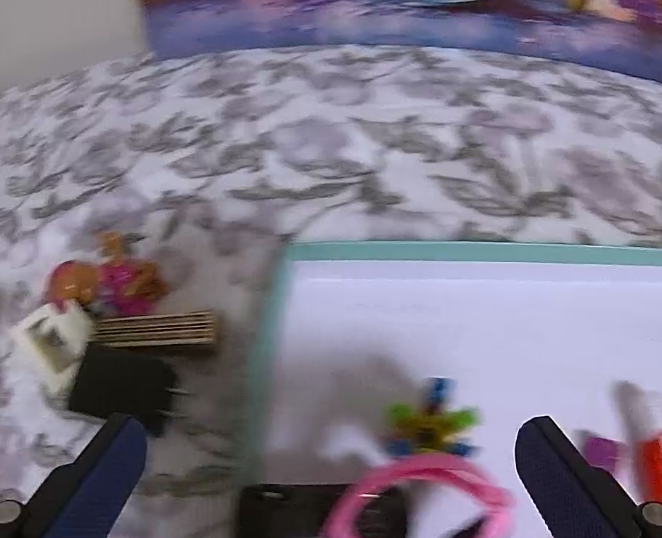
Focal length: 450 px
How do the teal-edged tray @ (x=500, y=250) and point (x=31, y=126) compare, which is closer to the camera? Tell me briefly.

The teal-edged tray @ (x=500, y=250), by the look of it.

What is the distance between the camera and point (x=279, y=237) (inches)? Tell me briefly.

Around 11.0 inches.

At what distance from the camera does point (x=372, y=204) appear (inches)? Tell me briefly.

Roughly 11.1 inches from the viewpoint.

